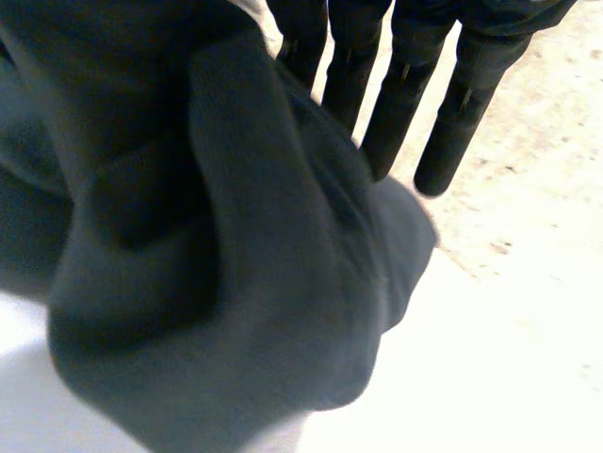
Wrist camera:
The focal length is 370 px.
Question: From where this photo was taken, how far away is the spot at pixel (538, 44)? In cm, please. Format: JSON
Answer: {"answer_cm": 50.8}

